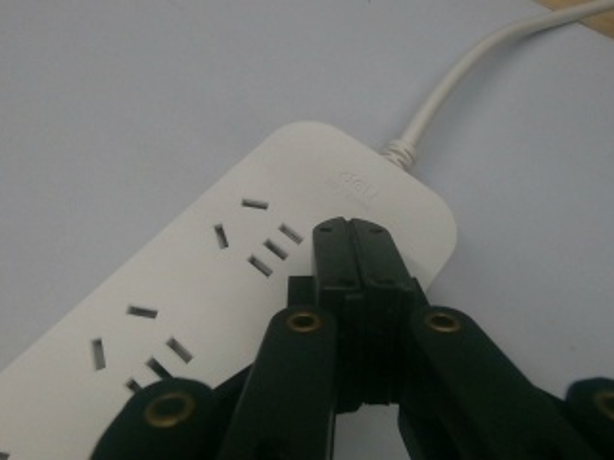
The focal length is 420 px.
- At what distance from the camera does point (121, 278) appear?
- 10.9 cm or so.
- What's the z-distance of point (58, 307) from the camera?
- 13.6 cm or so.
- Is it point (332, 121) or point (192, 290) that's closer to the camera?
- I'd say point (192, 290).
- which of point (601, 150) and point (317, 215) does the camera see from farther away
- That's point (601, 150).
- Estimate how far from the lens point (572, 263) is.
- I'd say 15.4 cm.
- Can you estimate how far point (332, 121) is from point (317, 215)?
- Straight line: 7.2 cm.
